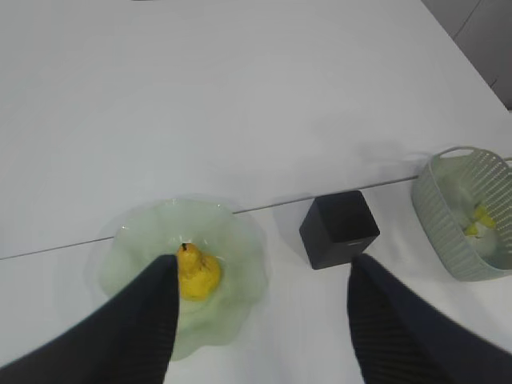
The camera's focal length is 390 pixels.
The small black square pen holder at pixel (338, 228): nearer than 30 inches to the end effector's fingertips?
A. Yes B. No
A. Yes

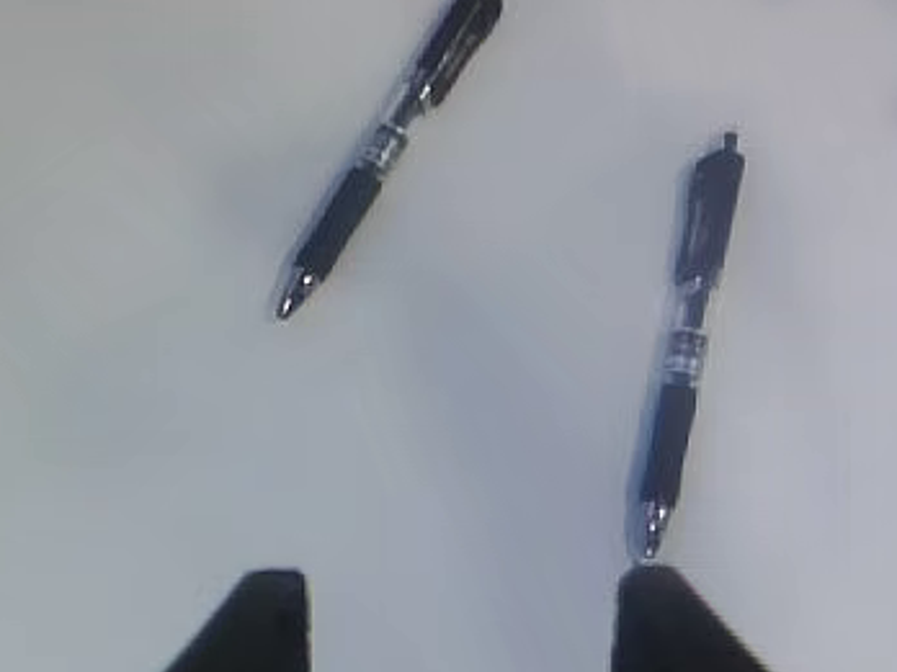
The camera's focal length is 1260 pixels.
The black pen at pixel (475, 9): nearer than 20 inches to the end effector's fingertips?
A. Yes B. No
A. Yes

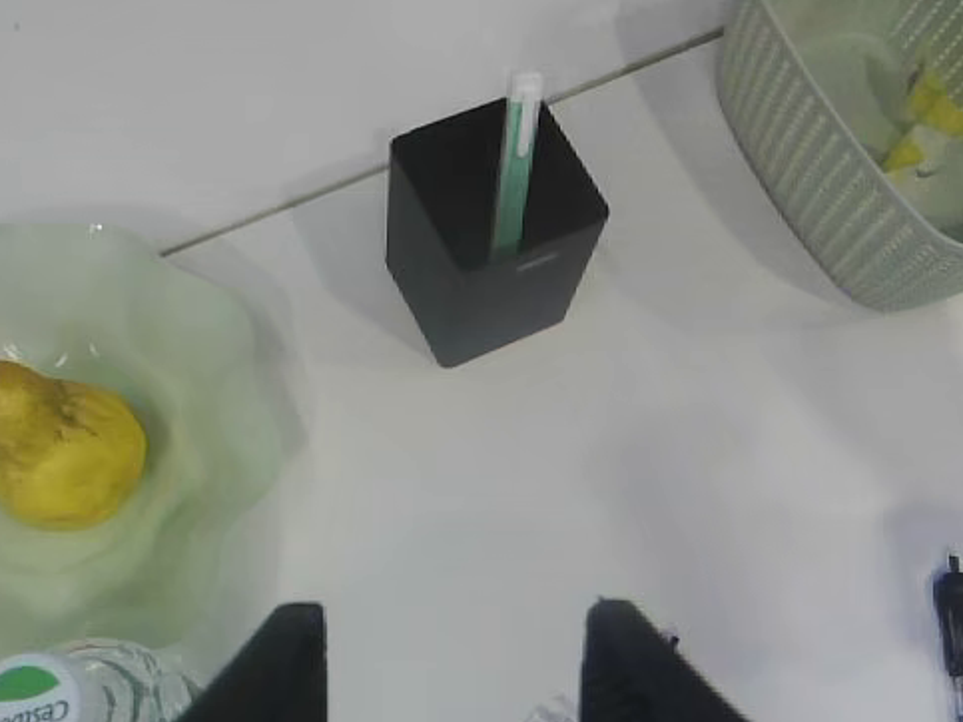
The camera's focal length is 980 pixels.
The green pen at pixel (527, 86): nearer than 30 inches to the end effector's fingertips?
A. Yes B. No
A. Yes

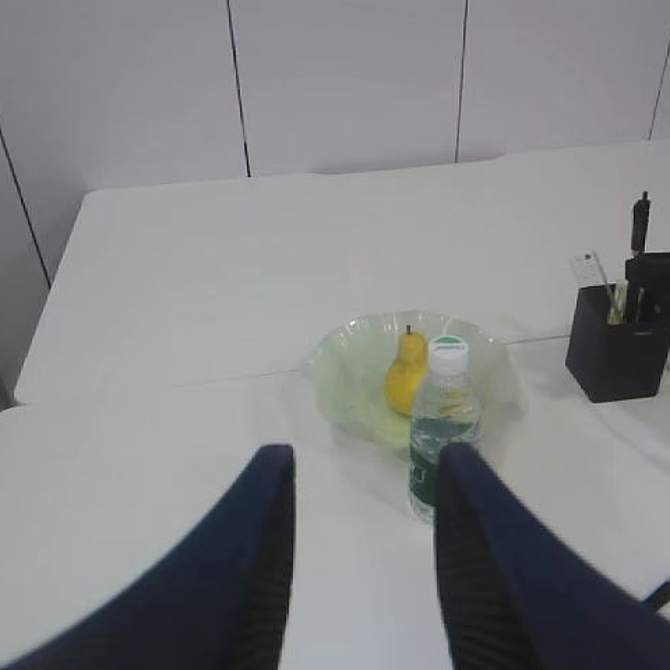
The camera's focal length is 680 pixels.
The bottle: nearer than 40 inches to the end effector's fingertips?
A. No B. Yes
B. Yes

